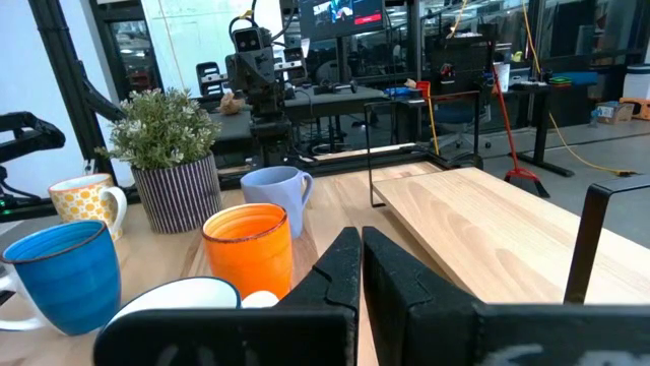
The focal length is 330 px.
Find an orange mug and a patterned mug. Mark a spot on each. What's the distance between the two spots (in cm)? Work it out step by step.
Orange mug: pixel (240, 243), depth ≈ 29.8 cm
Patterned mug: pixel (86, 197), depth ≈ 49.8 cm
Offset in the image plane ≈ 29.2 cm
Depth offset = 49.8 − 29.8 = 20.0 cm
Total distance = √(offset in the image plane² + depth offset²) = √(29.2² + 20.0²) = 35.4 cm
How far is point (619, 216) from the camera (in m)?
2.036
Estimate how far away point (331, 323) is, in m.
0.035
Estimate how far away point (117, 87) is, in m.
3.045
